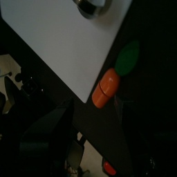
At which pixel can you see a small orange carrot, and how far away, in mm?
(105, 90), 240 mm

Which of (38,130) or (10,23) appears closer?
(38,130)

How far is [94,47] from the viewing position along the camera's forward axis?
0.765ft

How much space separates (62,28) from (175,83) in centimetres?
25.4

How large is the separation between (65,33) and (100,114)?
0.18 meters

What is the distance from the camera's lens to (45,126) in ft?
0.27

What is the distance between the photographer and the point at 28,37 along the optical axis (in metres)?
0.35

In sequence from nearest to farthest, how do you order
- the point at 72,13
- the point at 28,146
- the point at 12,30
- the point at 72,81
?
the point at 28,146, the point at 72,13, the point at 72,81, the point at 12,30

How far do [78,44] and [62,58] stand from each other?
0.07 meters

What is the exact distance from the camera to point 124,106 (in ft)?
0.37

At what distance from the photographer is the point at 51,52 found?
1.035 ft

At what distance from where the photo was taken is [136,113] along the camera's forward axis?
0.301 feet

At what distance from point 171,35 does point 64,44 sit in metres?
0.22

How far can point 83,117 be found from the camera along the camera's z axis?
1.111 ft

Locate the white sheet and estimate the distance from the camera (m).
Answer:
[62,41], 0.279 m

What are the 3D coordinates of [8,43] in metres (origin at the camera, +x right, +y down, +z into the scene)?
(-0.323, -0.136, 0.435)

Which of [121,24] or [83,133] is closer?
[121,24]

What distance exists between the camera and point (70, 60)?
28.3 centimetres

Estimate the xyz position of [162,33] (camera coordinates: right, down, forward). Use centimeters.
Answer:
(12.0, -6.7, 17.5)
